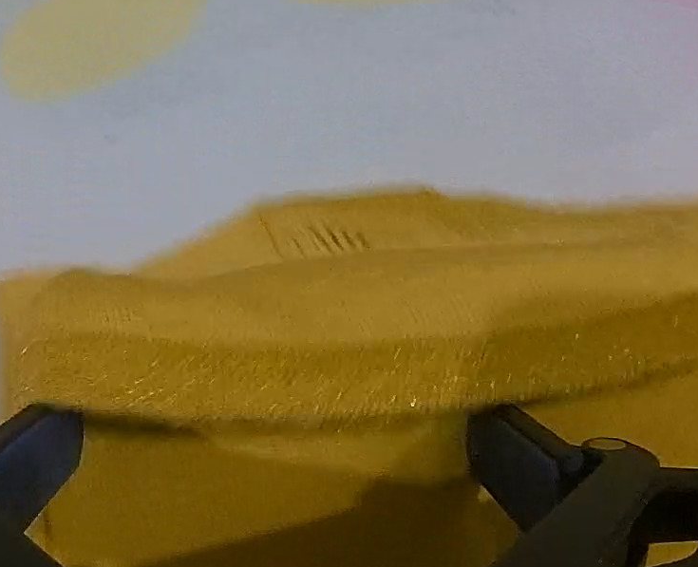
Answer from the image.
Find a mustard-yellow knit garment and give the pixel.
473,311
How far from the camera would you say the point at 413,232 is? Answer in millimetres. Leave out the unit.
193
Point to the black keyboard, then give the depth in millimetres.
no black keyboard in this image
